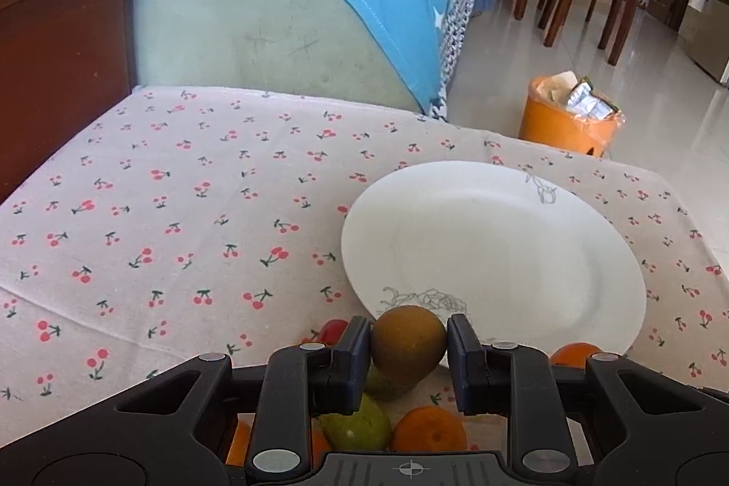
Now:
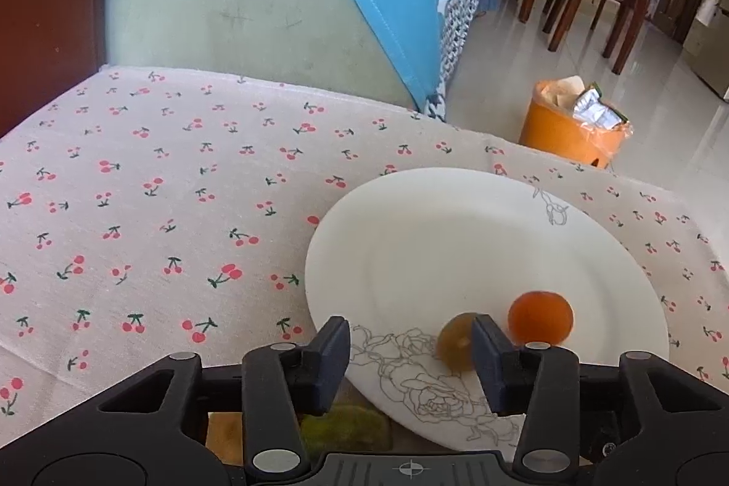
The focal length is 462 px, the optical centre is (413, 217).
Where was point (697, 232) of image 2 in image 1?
[677, 206]
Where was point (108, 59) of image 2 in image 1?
[140, 80]
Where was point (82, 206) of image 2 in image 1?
[142, 209]
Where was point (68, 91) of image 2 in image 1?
[109, 111]
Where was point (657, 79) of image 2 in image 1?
[654, 67]
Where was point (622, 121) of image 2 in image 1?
[613, 111]
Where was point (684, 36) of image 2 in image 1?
[678, 22]
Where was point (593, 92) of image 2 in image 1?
[584, 85]
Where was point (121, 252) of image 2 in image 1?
[183, 243]
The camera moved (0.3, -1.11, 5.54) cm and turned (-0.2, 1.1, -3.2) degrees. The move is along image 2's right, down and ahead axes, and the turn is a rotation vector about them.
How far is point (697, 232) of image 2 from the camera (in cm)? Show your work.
Match in image 1: (677, 206)
Lens distortion: too large to triangulate
Depth ≈ 35.1 cm
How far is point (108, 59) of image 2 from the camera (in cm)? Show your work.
Match in image 1: (140, 80)
Lens distortion: too large to triangulate
Depth ≈ 36.7 cm
